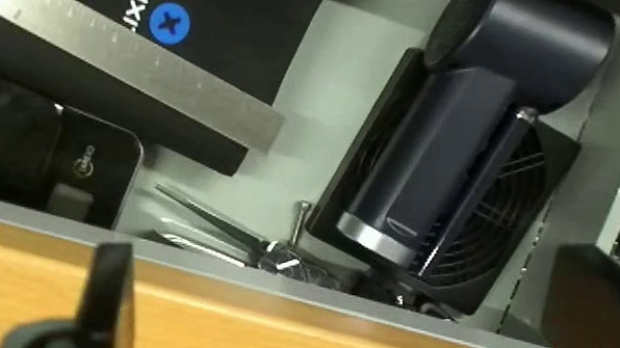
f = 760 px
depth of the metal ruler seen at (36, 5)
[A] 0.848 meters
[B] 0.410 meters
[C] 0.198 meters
[B] 0.410 meters

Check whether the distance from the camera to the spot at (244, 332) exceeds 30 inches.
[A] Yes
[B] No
[B] No

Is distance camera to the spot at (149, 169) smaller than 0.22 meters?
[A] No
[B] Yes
[A] No

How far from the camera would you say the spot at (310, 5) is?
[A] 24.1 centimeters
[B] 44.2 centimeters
[B] 44.2 centimeters

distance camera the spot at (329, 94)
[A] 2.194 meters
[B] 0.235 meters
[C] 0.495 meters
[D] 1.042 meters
[C] 0.495 meters

